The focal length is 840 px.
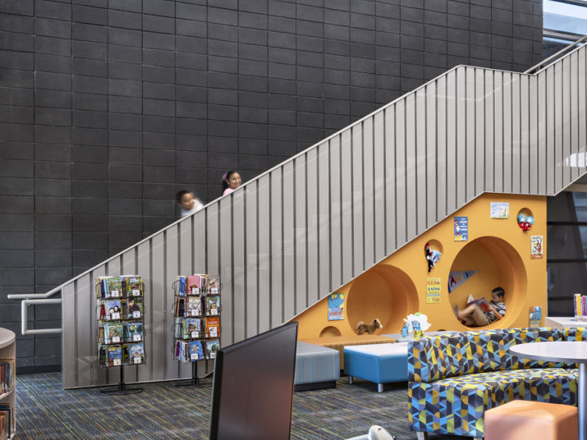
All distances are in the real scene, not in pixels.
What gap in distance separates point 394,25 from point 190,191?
13.4ft

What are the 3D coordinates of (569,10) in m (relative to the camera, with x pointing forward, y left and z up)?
(14.04, -4.77, 3.64)

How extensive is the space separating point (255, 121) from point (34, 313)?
12.1 ft

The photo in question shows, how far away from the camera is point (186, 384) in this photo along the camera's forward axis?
9.83m

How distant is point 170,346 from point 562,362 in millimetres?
4651

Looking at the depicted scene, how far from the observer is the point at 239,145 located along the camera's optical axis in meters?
11.6

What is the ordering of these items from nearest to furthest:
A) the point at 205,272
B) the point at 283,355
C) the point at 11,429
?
the point at 283,355 < the point at 11,429 < the point at 205,272

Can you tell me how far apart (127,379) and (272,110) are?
13.6 ft

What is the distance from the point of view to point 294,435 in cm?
726

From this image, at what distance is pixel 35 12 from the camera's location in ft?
34.9

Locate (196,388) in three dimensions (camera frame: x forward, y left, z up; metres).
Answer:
(9.64, 1.05, -1.87)

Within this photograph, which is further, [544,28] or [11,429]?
[544,28]

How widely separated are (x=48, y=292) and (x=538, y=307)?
6.73 m

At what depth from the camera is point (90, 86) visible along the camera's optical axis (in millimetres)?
10850

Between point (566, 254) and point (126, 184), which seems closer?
point (126, 184)

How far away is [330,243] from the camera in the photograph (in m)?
10.5

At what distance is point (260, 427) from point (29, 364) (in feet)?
29.4

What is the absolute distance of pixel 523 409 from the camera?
19.2 feet

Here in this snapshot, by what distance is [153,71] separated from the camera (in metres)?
11.1

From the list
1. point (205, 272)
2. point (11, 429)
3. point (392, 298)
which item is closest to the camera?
point (11, 429)

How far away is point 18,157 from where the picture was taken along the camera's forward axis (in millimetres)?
10502

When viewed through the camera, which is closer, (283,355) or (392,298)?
(283,355)

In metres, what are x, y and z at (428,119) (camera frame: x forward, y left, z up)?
(10.84, -1.77, 1.31)
